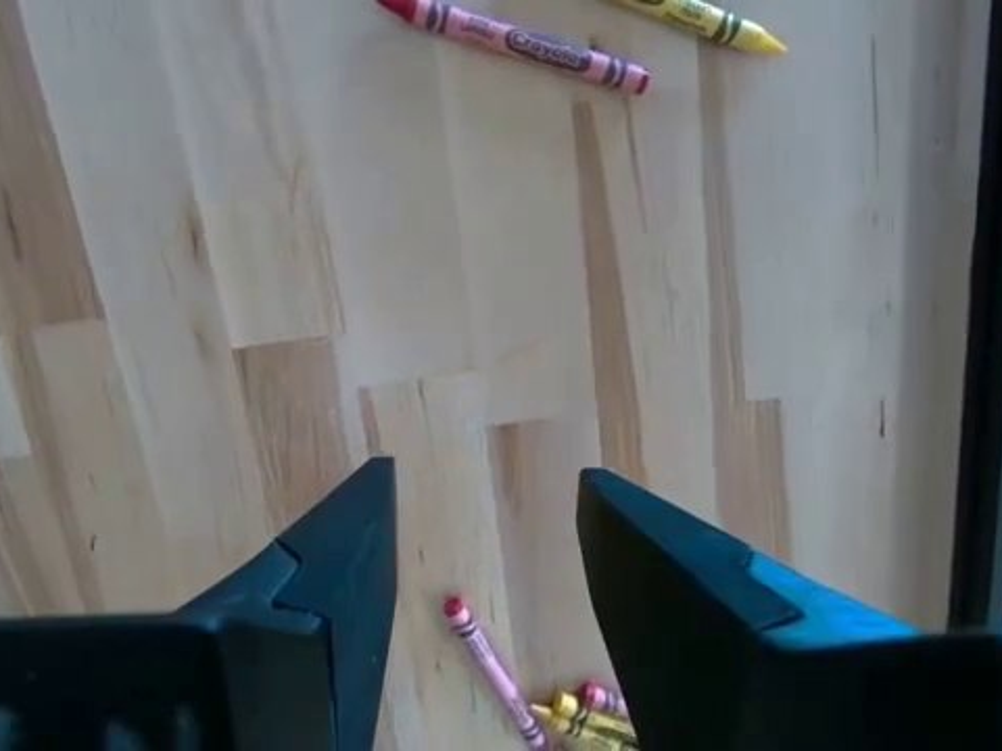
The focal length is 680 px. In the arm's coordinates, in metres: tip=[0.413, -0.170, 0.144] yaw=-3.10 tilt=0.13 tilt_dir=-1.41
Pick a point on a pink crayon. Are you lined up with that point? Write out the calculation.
Pink crayon: pixel (479, 647)
Spot straight below the gripper: (475, 336)
Gap right in the image ≈ 0.004 m
Gap up in the image ≈ -0.136 m
Image right, in the arm's axes = (cos(yaw), sin(yaw)) = (cos(-3.10), sin(-3.10)) = (-0.999, -0.042)
Image up, in the arm's axes = (-sin(yaw), cos(yaw)) = (0.042, -0.999)
Move = gap right · image right + gap up · image up = 0.004 · (-0.999, -0.042) + (-0.136) · (0.042, -0.999) = (-0.010, 0.136) m
Goal = tip + move = (0.413, -0.170) + (-0.010, 0.136) = (0.403, -0.034) m
Length of the move = √((-0.010)² + 0.136²) = 0.136 m
Lined up (within 0.02 m)? 0.136 ≥ 0.02, so no
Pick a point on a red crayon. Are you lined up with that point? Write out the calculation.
Red crayon: pixel (514, 42)
Spot straight below the gripper: (475, 336)
Gap right in the image ≈ 0.012 m
Gap up in the image ≈ 0.100 m
Image right, in the arm's axes = (cos(yaw), sin(yaw)) = (cos(-3.10), sin(-3.10)) = (-0.999, -0.042)
Image up, in the arm's axes = (-sin(yaw), cos(yaw)) = (0.042, -0.999)
Move = gap right · image right + gap up · image up = 0.012 · (-0.999, -0.042) + 0.100 · (0.042, -0.999) = (-0.008, -0.100) m
Goal = tip + move = (0.413, -0.170) + (-0.008, -0.100) = (0.405, -0.270) m
Length of the move = √((-0.008)² + (-0.100)²) = 0.100 m
Lined up (within 0.02 m)? 0.100 ≥ 0.02, so no
